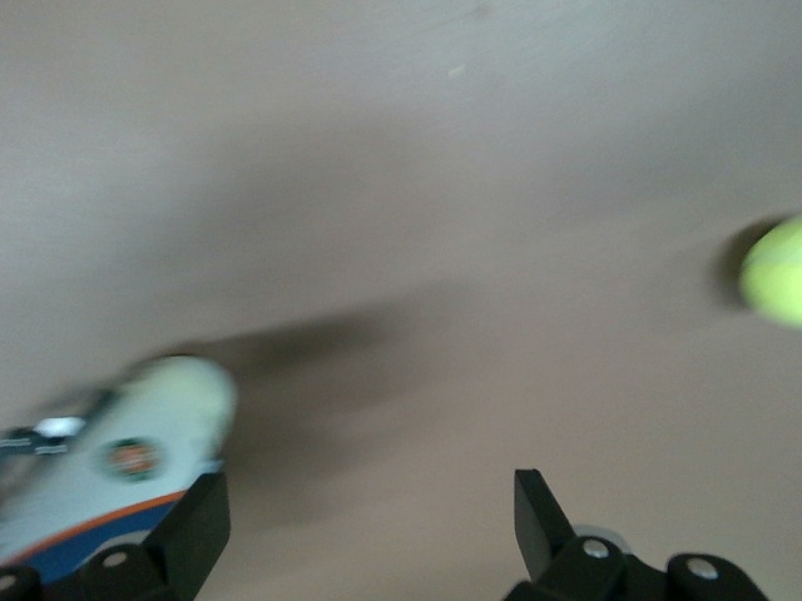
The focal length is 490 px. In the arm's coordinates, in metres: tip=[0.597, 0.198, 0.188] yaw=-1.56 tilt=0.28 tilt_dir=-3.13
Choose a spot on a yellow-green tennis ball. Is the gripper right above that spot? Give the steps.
Yellow-green tennis ball: pixel (772, 263)
Where the gripper would land: (384, 286)
Gap right in the picture ≈ 0.243 m
Gap up in the picture ≈ 0.023 m
Picture right, in the arm's axes = (cos(yaw), sin(yaw)) = (cos(-1.56), sin(-1.56)) = (0.011, -1.000)
Picture up, in the arm's axes = (-sin(yaw), cos(yaw)) = (1.000, 0.011)
Move = gap right × picture right + gap up × picture up = 0.243 × (0.011, -1.000) + 0.023 × (1.000, 0.011) = (0.026, -0.243) m
New position = tip + move = (0.597, 0.198) + (0.026, -0.243) = (0.623, -0.045) m
Length of the move = √(0.026² + (-0.243)²) = 0.244 m
Lined up (within 0.02 m)? 0.244 ≥ 0.02, so no
